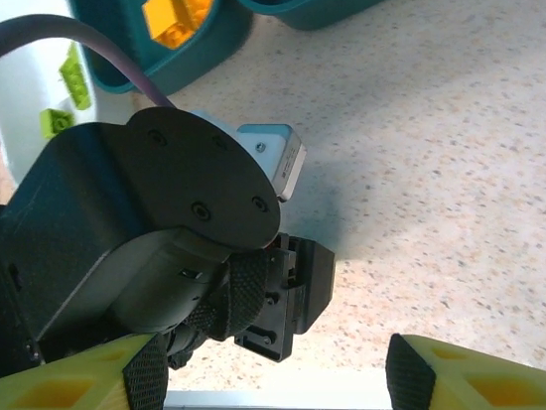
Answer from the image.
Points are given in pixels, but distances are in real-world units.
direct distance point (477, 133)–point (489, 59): 5.0 centimeters
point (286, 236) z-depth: 22.6 centimeters
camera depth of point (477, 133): 26.5 centimeters
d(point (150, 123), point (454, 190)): 22.8 centimeters
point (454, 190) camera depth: 27.1 centimeters
